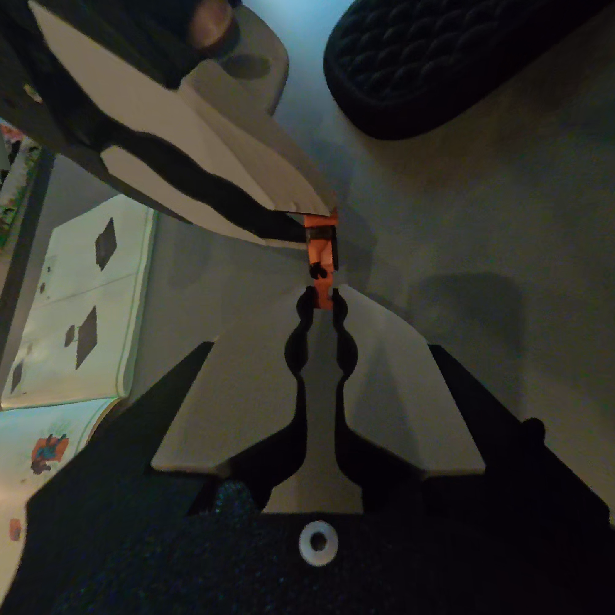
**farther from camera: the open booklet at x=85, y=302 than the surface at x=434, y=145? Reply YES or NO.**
YES

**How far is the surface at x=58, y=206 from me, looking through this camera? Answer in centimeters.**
Approximately 41.5 centimeters

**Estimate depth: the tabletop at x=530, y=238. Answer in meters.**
Approximately 0.147 meters

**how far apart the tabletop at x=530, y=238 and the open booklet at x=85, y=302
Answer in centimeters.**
Approximately 34.5 centimeters

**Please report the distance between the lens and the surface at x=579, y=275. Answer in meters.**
Approximately 0.133 meters

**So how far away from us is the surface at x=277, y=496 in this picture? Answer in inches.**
Approximately 6.8 inches

